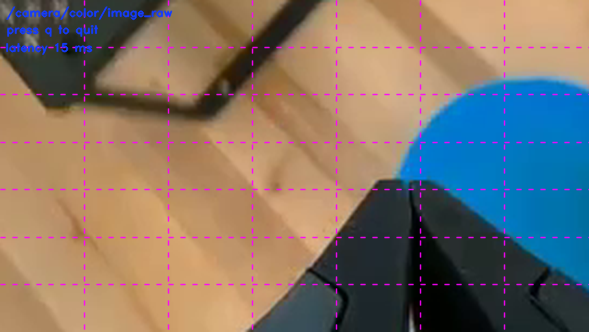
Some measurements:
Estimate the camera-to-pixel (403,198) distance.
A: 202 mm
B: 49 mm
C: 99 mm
C
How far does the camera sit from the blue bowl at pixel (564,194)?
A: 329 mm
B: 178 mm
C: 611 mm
A
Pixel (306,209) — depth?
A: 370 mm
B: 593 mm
A
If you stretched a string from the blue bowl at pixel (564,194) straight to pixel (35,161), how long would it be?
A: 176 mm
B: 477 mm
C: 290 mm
C
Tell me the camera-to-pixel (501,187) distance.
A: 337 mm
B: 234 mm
A
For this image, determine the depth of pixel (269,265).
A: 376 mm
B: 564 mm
A
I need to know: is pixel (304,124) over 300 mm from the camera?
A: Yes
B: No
A
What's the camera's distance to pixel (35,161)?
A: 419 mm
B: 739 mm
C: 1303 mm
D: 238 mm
A
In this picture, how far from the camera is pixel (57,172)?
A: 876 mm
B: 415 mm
B
